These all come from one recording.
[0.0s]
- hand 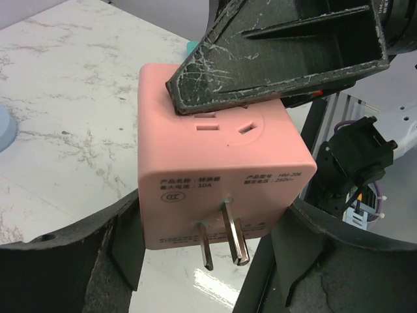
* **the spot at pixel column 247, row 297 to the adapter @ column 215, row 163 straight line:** 34.1 cm
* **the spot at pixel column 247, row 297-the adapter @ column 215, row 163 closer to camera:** The adapter @ column 215, row 163
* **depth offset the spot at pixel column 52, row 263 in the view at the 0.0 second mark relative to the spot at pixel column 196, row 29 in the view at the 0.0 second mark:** -66.7 cm
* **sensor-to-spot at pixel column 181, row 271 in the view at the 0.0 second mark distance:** 35.9 cm
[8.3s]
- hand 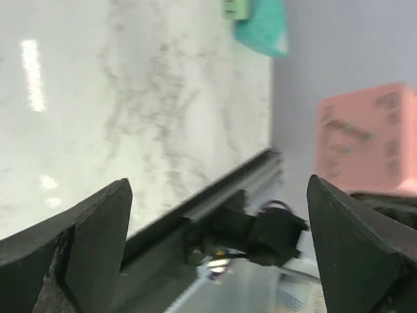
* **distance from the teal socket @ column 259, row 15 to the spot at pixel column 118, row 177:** 37.2 cm
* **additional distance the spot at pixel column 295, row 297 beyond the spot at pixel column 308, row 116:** 13.8 cm
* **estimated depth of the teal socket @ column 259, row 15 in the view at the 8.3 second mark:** 62.4 cm
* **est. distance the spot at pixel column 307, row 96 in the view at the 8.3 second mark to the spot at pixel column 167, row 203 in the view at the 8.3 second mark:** 45.3 cm
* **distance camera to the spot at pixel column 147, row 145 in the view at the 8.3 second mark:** 47.9 cm
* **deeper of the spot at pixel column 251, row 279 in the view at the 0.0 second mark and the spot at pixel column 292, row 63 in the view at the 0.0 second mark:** The spot at pixel column 251, row 279 in the view at the 0.0 second mark
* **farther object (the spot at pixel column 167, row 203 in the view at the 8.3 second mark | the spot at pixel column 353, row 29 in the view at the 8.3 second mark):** The spot at pixel column 353, row 29 in the view at the 8.3 second mark
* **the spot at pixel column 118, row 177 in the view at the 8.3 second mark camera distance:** 44.5 cm
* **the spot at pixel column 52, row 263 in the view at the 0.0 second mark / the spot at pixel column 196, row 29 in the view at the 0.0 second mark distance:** 77.2 cm
